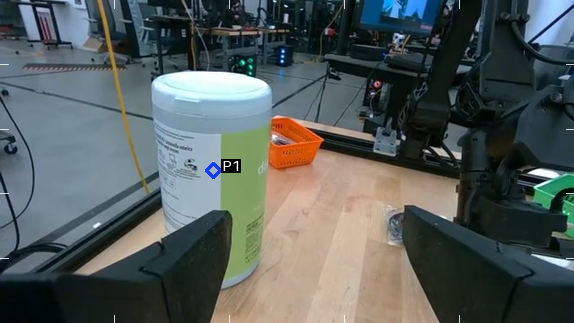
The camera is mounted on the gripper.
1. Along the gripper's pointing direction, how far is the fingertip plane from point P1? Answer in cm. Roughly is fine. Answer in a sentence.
In the gripper's forward direction, the gap from the tips to point P1 measures 13 centimeters.
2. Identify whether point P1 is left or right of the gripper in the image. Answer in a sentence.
To center on point P1, the arm must translate left.
